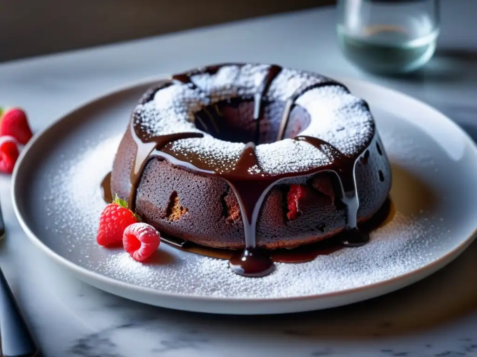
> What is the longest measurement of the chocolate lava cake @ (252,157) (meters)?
0.139 m
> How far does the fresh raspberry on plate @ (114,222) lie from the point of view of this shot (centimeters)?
48.1 cm
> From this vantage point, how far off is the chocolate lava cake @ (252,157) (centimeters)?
47.7 cm
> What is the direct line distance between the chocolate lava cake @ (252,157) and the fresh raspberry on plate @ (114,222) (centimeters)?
7.6 cm
